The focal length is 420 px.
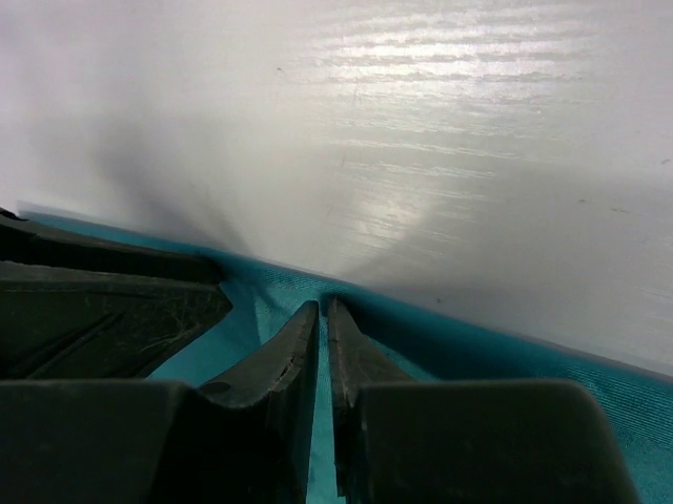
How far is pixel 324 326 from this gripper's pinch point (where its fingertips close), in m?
0.008

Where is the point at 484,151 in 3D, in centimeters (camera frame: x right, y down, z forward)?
(3.6, -2.6, 10.3)

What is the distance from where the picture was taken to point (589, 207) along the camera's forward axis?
0.310 ft

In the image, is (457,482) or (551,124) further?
(551,124)

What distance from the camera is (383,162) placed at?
12.1 cm

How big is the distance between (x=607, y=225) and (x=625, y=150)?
0.055 ft

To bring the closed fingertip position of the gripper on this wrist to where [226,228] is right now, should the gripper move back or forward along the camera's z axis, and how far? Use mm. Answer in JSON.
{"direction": "forward", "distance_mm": 26}

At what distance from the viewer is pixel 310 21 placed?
0.382 ft

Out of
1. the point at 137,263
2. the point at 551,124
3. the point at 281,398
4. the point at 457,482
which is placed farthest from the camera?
the point at 137,263

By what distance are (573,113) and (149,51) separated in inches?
5.95

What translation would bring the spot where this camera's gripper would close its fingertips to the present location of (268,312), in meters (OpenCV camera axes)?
(-0.025, 0.006, 0.030)

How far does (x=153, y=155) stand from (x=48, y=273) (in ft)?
0.25

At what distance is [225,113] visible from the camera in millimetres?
149

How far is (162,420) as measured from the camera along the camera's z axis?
3.2 cm

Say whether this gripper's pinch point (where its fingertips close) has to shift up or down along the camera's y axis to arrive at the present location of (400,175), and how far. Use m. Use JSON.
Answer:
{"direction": "up", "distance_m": 0.042}

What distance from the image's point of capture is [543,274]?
0.11 meters

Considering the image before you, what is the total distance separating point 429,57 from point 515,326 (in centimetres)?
7.6

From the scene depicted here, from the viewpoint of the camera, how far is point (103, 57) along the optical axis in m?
0.18

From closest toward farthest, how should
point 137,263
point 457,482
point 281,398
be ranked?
point 457,482 → point 281,398 → point 137,263

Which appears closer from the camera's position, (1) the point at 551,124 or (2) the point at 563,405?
(2) the point at 563,405

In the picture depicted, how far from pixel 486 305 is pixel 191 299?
0.331 feet

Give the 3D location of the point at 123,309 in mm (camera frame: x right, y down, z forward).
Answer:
(-73, 18, 140)

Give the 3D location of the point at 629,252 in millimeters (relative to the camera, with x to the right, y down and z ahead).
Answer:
(66, -1, 93)

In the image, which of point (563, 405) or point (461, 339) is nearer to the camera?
point (563, 405)

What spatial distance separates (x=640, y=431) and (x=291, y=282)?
0.12m

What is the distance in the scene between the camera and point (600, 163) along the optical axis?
0.09 metres

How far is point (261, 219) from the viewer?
0.16m
